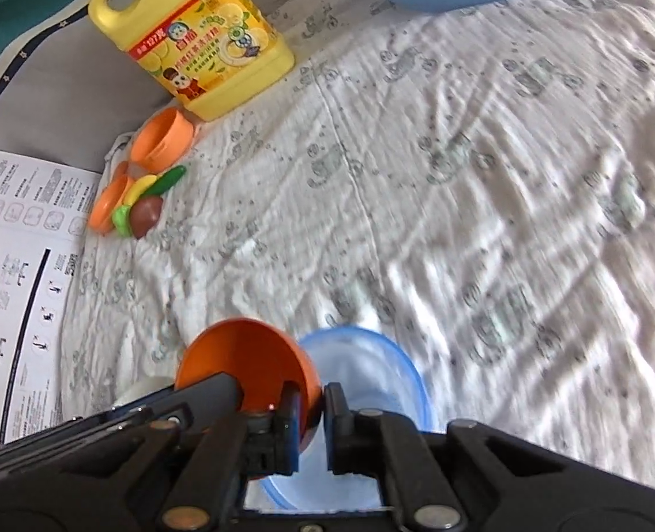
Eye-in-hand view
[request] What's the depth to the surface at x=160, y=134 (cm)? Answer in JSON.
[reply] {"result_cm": 55.4}
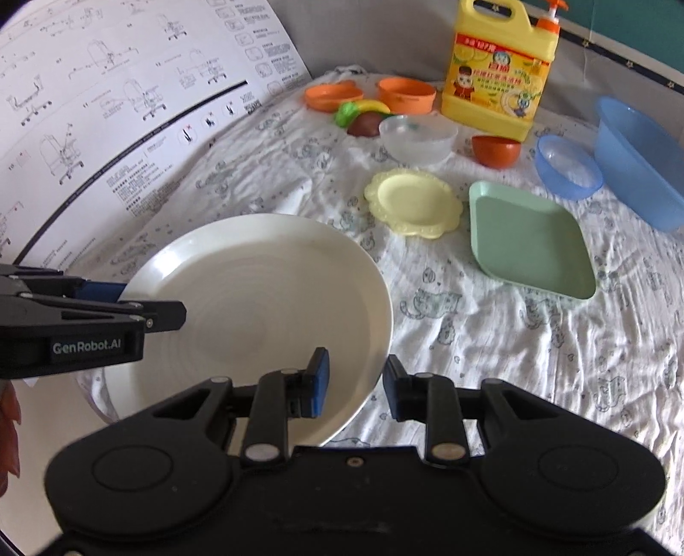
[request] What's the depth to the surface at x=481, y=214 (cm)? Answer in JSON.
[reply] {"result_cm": 30.9}
